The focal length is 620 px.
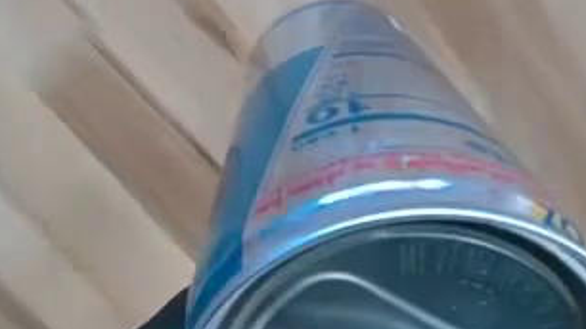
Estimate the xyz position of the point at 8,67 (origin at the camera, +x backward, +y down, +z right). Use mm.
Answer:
(-280, -42, -124)

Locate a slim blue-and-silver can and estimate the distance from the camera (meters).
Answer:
(357, 230), 0.065 meters

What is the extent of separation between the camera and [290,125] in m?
0.092

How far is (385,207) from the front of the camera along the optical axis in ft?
0.211

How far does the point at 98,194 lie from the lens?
29.2 centimetres

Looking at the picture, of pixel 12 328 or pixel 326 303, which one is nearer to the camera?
pixel 326 303

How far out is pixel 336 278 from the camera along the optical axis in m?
0.068

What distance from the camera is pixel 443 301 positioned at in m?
0.069

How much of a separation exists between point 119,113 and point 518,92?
169 mm

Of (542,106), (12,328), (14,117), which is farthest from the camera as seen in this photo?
(12,328)

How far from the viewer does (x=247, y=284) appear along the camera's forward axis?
6.6 cm

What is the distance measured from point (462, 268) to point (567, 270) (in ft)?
0.038

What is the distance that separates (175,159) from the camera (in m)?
0.279

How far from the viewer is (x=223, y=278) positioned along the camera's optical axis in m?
0.068

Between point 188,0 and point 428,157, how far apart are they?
20.4cm

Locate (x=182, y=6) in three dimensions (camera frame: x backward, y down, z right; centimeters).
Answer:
(-25.8, -6.4, -4.4)

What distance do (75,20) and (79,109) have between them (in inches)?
1.52

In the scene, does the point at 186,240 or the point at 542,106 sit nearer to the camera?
the point at 542,106
